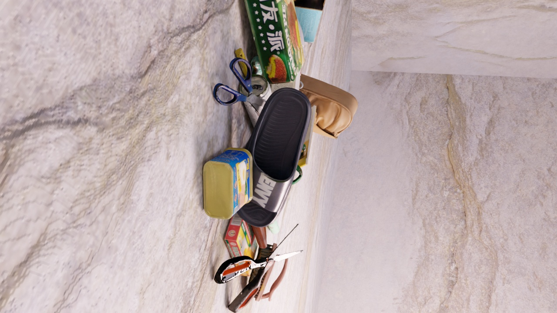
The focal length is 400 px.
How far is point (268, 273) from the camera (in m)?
0.863
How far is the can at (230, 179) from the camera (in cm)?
66.2
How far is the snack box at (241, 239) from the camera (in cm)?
81.8
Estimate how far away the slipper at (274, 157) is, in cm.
71.5
